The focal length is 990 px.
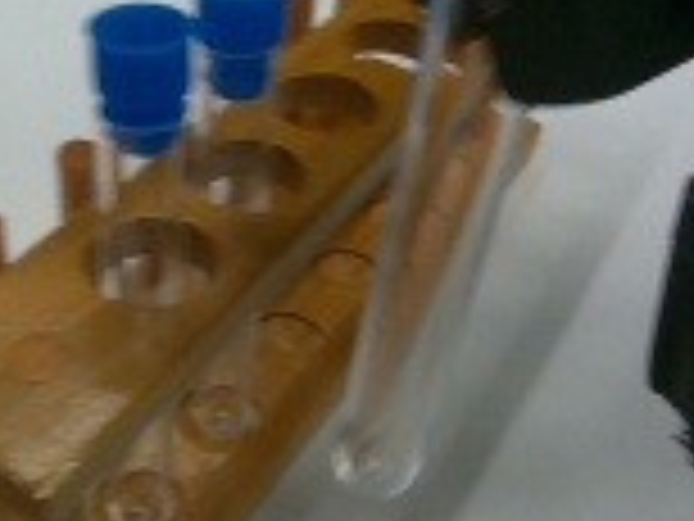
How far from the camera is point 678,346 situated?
9.7cm

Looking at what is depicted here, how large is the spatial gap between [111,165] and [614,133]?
25.8 cm

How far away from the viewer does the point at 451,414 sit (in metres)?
0.27

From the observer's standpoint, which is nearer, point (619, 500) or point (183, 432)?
point (183, 432)

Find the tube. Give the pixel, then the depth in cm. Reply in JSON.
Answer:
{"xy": [405, 265], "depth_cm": 13.1}

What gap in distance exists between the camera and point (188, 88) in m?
0.15

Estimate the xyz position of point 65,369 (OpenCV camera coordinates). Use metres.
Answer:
(-0.042, 0.016, 0.144)

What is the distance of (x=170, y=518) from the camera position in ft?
0.68

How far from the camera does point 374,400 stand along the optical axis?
5.81 inches

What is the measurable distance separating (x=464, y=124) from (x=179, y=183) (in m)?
0.06

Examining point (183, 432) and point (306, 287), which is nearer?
point (183, 432)

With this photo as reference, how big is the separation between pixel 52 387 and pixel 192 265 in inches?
1.46

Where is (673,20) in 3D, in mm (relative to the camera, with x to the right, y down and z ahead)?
(34, -25, 108)

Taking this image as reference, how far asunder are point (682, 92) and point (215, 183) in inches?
10.65

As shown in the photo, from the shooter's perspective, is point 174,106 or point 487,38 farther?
point 174,106

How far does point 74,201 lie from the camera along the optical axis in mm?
207

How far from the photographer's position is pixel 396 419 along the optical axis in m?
0.15

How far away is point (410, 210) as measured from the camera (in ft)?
0.41

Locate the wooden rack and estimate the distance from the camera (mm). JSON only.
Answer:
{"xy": [174, 396], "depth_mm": 152}
